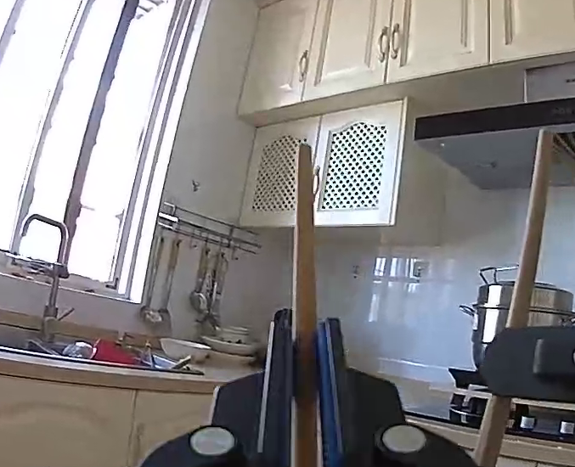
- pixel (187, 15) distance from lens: 212.6 cm
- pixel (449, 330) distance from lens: 174.6 cm
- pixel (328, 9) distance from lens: 194.5 cm
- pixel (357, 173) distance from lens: 179.0 cm
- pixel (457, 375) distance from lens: 122.9 cm
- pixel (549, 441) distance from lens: 95.4 cm
